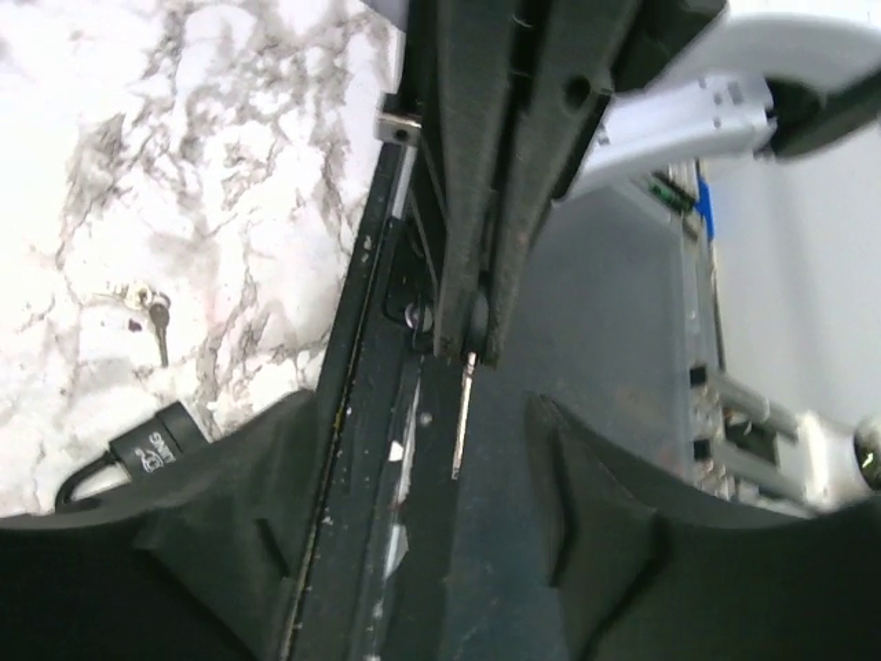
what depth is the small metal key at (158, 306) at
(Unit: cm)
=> 38.5
